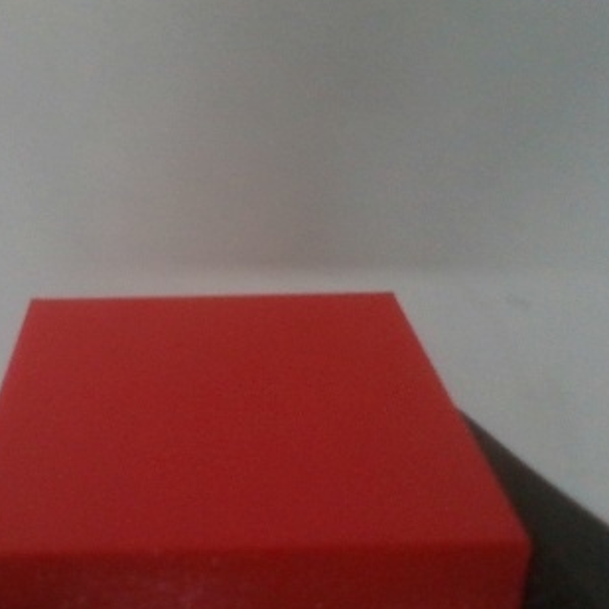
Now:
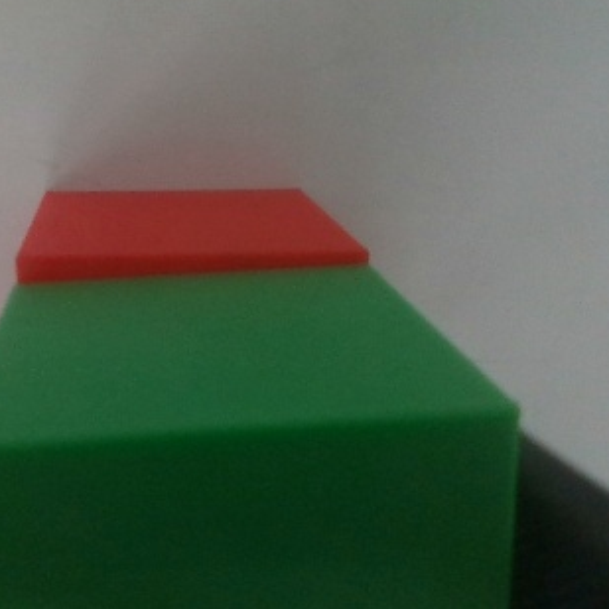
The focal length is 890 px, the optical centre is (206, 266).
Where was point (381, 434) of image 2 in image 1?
moved
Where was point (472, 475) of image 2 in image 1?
on the gripper
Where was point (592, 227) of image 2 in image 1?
out of view
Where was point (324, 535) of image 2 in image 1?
out of view
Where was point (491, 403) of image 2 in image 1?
on the gripper
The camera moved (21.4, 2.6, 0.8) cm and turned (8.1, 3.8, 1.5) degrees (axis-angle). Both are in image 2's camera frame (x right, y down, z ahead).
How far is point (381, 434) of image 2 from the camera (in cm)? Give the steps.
Same point in image 1: it moved, so can't triangulate
Depth by eye: about 8.4 cm
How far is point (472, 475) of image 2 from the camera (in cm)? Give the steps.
Same point in image 1: it moves with the camera, so can't triangulate
Depth by eye: about 8.6 cm
